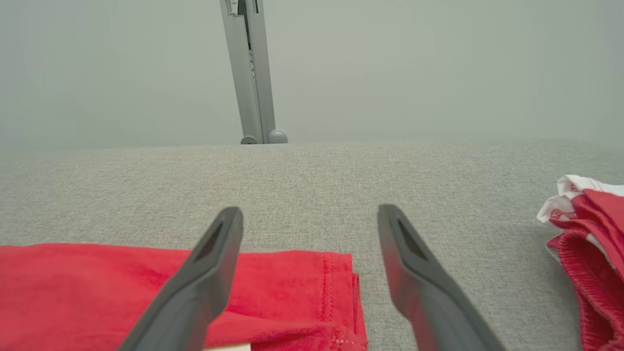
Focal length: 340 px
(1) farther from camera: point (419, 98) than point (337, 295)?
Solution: yes
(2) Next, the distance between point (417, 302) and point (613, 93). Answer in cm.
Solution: 80 centimeters
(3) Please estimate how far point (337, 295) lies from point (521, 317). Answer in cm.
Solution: 10 centimeters
